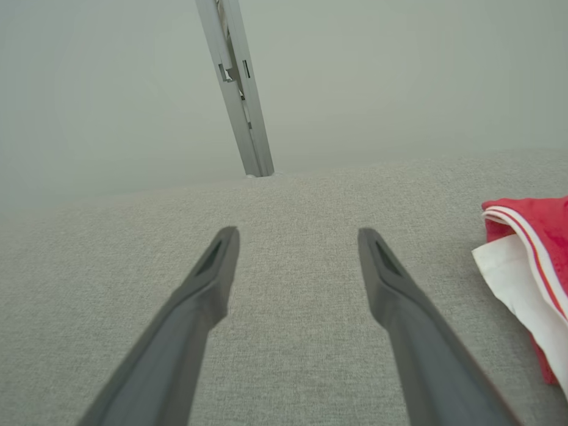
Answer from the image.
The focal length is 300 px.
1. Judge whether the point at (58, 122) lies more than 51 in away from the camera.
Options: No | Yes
No
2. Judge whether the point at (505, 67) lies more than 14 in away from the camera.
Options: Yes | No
Yes
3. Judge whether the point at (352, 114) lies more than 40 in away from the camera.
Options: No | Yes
No
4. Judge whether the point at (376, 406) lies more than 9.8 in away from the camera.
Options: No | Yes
No
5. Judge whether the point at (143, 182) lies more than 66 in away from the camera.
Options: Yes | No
No
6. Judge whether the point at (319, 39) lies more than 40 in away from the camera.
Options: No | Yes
No
